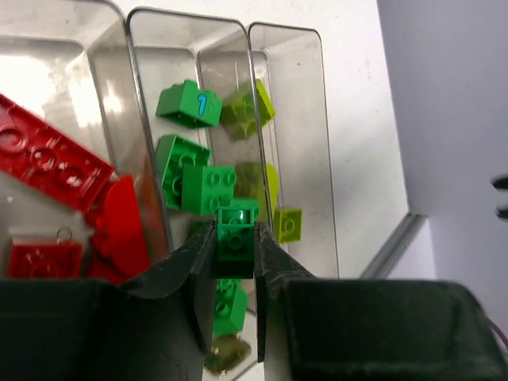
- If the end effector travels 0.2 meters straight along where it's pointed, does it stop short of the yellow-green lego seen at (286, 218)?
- no
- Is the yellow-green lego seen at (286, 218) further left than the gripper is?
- no
